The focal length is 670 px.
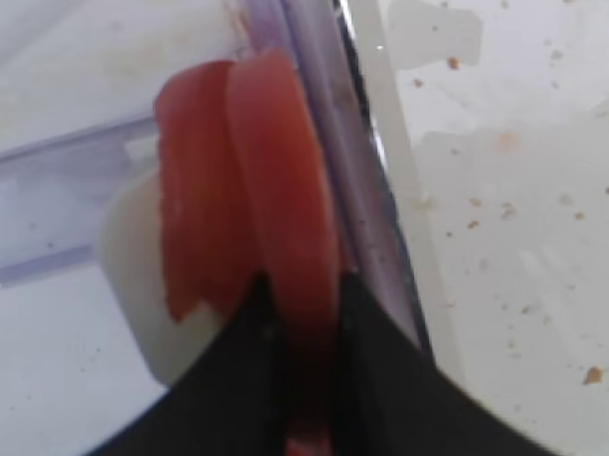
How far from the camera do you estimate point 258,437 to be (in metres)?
0.072

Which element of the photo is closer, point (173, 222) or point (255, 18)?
point (173, 222)

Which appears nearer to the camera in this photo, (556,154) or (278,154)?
(278,154)

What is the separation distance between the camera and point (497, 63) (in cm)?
15.3

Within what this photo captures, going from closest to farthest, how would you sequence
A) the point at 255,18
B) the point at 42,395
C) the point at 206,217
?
1. the point at 206,217
2. the point at 255,18
3. the point at 42,395

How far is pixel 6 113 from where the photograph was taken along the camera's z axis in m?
0.157

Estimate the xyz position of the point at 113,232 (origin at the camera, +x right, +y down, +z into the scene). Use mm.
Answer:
(-31, 1, 109)

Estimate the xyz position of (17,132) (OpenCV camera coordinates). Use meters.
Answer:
(-0.069, -0.023, 0.160)

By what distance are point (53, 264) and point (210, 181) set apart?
88mm

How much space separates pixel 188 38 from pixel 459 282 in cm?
9.6

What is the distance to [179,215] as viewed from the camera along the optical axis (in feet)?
0.361

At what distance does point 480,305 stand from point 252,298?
100 millimetres

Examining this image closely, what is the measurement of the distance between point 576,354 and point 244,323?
134 millimetres

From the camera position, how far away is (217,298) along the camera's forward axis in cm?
11.4

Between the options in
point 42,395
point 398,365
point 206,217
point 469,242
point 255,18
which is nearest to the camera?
point 398,365

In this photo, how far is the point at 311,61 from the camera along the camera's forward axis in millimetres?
153

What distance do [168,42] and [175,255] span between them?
62 mm

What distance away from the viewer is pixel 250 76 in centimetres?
10.3

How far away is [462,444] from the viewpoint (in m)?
0.068

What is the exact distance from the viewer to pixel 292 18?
0.486ft

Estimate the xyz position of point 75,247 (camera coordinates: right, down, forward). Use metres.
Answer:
(-0.060, 0.005, 0.176)

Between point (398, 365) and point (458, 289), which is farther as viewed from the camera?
point (458, 289)
